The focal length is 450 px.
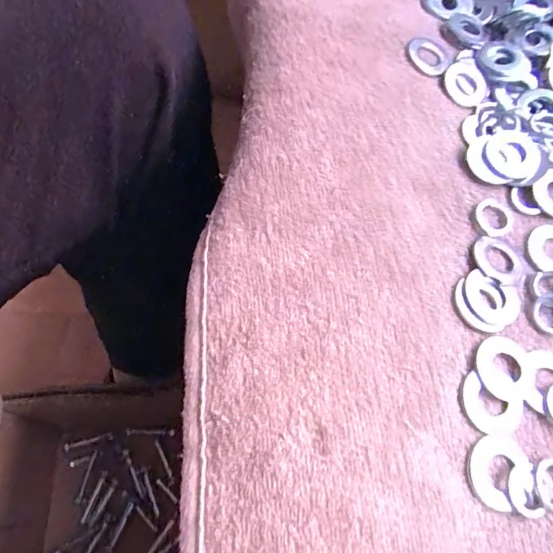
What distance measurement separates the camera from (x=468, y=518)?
0.104m

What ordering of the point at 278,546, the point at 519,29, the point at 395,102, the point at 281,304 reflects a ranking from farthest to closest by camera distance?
the point at 519,29
the point at 395,102
the point at 281,304
the point at 278,546

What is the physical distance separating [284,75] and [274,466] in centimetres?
12.1

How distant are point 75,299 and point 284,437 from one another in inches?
21.98

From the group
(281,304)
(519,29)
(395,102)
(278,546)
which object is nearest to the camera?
(278,546)

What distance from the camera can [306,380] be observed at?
0.378ft

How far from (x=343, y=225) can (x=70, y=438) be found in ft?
1.647

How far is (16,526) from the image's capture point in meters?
0.414

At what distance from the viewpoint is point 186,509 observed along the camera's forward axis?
4.56 inches

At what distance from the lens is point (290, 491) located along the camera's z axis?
0.346 ft

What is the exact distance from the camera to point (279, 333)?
12.1cm

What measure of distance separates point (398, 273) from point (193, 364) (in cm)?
6.3

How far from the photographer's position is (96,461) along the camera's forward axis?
51.1 cm

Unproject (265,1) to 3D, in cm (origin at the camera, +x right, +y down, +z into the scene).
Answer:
(-0.4, -10.5, 17.2)

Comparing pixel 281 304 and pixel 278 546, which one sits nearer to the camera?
pixel 278 546

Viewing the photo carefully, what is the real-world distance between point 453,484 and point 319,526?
33 mm

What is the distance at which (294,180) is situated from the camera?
13.4 cm

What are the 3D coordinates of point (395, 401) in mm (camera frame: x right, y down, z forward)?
(29, 31, 112)

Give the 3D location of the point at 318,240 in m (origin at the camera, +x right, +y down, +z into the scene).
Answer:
(0.012, -0.010, 0.130)

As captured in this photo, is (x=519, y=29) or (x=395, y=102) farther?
(x=519, y=29)

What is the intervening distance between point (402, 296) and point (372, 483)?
48mm

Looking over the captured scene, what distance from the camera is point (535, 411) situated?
0.115m

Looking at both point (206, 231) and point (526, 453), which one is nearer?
point (526, 453)
